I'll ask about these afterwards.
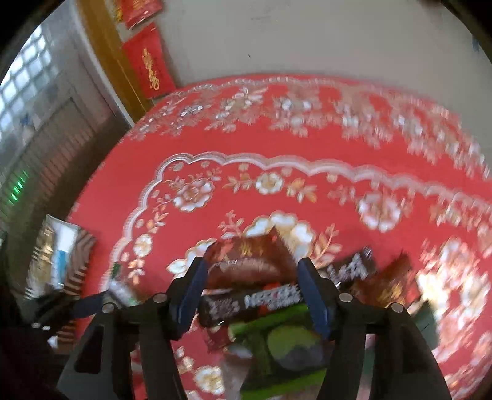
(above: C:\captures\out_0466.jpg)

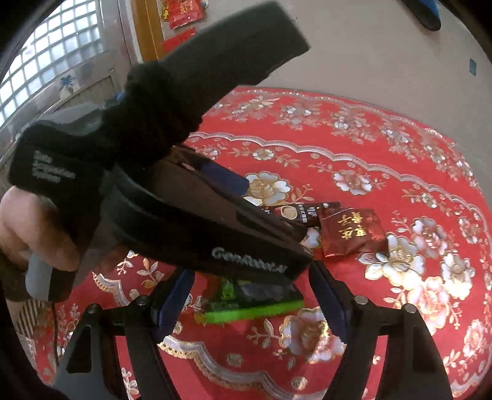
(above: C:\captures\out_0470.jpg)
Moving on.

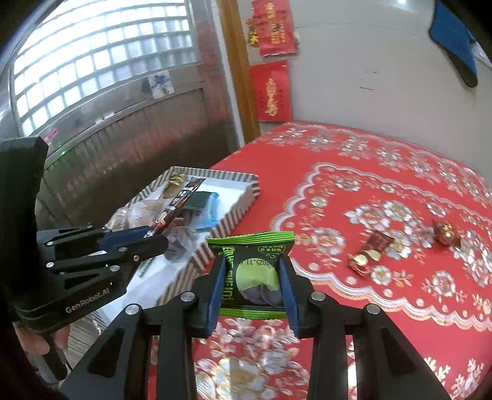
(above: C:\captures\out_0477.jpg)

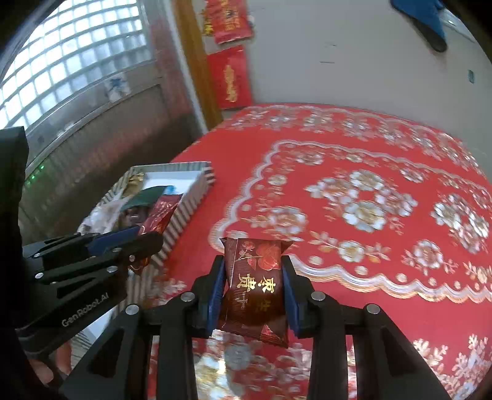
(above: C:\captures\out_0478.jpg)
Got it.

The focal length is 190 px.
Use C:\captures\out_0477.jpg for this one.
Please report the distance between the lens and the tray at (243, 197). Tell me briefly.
Roughly 28.1 cm.
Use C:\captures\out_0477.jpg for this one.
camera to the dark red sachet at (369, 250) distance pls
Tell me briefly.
About 19.7 cm from the camera.
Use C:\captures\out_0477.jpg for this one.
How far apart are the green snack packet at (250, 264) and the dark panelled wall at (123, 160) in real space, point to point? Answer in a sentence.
That's roughly 51.8 cm.
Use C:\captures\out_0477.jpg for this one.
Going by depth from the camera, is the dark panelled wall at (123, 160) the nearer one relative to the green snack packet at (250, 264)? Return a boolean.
False
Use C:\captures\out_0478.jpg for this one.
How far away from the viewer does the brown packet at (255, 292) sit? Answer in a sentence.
That's 9.6 cm.
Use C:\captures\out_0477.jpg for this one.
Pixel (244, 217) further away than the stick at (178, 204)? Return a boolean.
True
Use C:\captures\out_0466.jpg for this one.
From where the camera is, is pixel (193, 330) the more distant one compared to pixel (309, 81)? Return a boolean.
False
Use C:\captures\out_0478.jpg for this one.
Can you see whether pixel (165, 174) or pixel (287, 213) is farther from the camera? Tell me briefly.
Probably pixel (165, 174).
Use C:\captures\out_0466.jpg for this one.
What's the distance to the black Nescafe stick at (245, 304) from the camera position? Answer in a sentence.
The camera is 12.2 cm from the black Nescafe stick at (245, 304).
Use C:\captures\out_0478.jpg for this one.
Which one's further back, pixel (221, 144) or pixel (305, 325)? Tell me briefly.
Pixel (221, 144), by depth.
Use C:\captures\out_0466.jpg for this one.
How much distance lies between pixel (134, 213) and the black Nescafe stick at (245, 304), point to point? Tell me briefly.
About 18.3 cm apart.
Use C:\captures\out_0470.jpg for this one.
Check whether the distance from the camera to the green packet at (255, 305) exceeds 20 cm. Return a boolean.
False
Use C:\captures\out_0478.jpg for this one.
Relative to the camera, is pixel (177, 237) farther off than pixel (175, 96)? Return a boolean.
False
